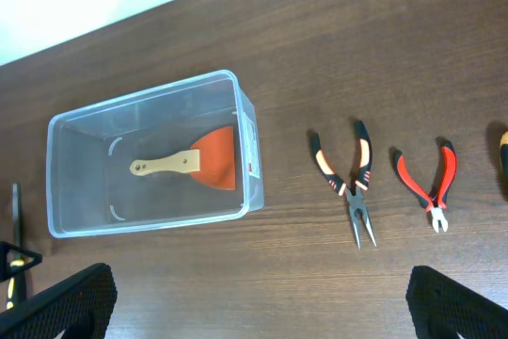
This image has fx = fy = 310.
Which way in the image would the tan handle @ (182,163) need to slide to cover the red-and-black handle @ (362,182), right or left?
right

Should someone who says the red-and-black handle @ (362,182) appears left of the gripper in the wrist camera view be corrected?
yes

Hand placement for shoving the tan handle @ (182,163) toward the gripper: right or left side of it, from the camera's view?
left

